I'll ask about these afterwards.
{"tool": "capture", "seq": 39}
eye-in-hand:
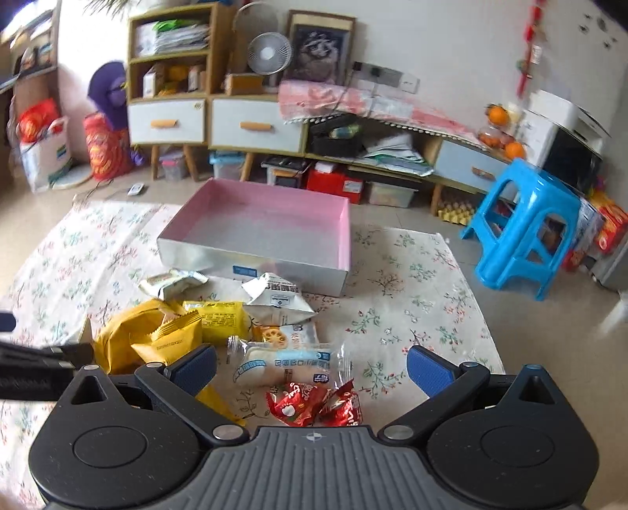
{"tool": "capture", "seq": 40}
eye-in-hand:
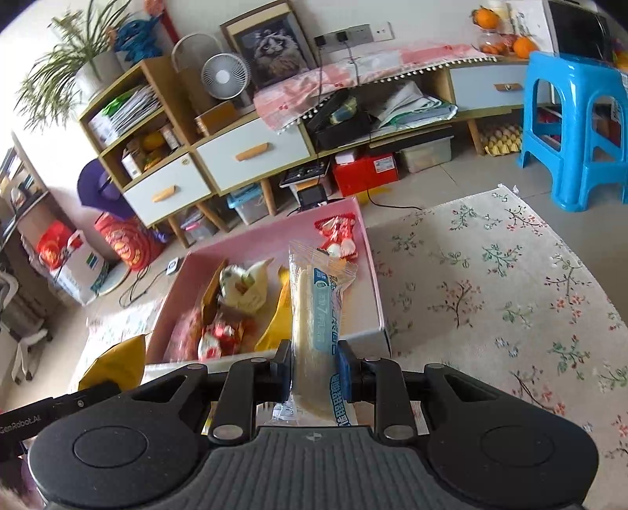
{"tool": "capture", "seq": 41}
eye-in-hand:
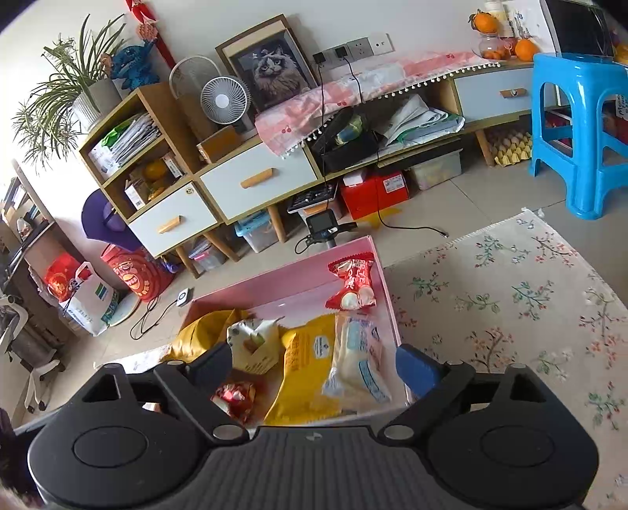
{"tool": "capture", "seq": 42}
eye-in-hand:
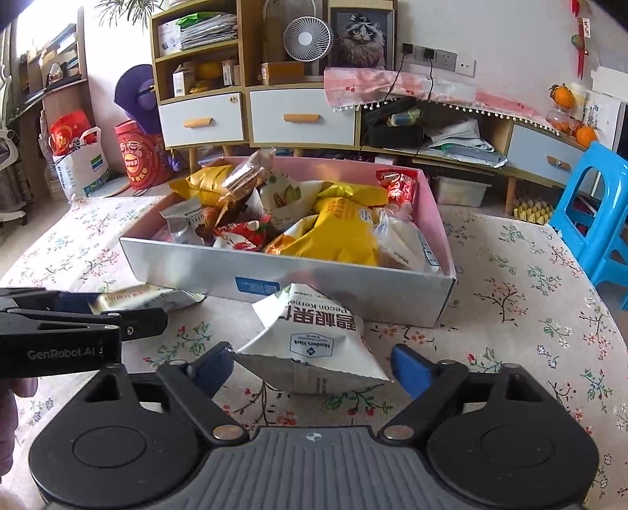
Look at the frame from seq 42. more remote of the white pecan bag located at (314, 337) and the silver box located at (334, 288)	The silver box
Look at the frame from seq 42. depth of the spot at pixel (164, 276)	21 centimeters
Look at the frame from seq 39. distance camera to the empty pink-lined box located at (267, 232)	45 centimeters
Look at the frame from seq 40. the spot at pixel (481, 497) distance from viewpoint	3 centimeters
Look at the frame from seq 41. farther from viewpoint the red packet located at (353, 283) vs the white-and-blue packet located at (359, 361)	The red packet
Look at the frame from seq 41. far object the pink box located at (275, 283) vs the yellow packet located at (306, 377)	The pink box
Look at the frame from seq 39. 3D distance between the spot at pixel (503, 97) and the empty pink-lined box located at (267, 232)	141 centimeters
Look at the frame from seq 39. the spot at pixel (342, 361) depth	29 centimeters
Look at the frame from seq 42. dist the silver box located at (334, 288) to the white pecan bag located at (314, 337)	5 centimeters
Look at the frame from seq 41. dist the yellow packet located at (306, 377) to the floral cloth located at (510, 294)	20 centimeters
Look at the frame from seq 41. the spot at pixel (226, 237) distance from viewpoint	116 centimeters
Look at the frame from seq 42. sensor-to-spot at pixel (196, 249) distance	18 centimeters
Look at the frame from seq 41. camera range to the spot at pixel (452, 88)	71 centimeters
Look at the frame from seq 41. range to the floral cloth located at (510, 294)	23 centimeters
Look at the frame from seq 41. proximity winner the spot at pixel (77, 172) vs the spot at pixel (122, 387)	The spot at pixel (122, 387)
